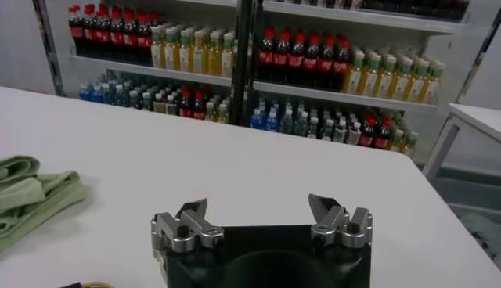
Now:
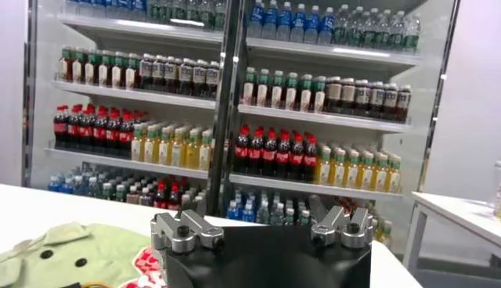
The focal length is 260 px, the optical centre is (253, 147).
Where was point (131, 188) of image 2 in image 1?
[156, 95]
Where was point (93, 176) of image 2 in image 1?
[119, 84]
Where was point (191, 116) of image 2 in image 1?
[211, 16]
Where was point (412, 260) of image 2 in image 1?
[433, 169]
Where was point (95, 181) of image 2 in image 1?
[122, 88]
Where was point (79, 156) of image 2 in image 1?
[102, 63]
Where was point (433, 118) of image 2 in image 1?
[499, 15]
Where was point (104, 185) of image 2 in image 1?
[131, 93]
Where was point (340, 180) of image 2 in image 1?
[371, 89]
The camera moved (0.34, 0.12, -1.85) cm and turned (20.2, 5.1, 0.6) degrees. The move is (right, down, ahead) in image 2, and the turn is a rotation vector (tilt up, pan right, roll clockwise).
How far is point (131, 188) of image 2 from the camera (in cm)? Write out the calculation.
In image 1: (156, 95)
Lens distortion: small
With the camera's turn undone = (156, 95) rotated by (-20.2, -5.1, -0.6) degrees = (129, 189)
Disparity in x = 129 - 131 = -2 px, too small to triangulate
Estimated depth ≈ 135.8 cm
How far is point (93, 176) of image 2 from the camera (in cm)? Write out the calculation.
In image 1: (119, 84)
Lens distortion: small
With the camera's turn undone = (119, 84) rotated by (-20.2, -5.1, -0.6) degrees = (91, 178)
Disparity in x = 91 - 93 = -2 px, too small to triangulate
Estimated depth ≈ 143.7 cm
